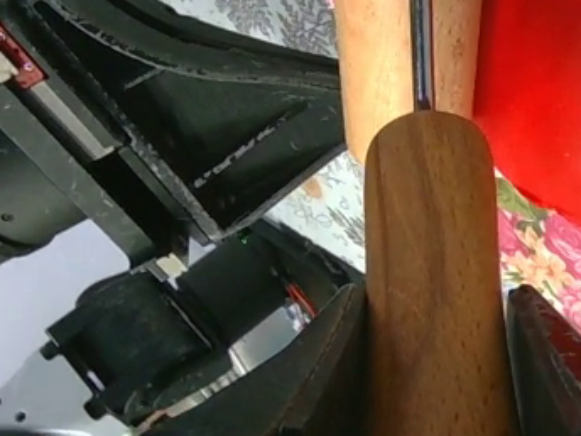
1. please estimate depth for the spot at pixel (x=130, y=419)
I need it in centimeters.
Roughly 47.3 cm.
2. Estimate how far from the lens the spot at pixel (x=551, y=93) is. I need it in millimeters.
Roughly 200 mm.
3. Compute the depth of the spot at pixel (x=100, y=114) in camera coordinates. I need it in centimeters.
Roughly 23.4 cm.
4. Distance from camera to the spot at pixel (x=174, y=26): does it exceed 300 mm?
Nope.
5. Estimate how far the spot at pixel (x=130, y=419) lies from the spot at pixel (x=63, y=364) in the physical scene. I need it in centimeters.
Roughly 5.3 cm.
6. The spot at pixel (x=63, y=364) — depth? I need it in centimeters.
Roughly 47.9 cm.
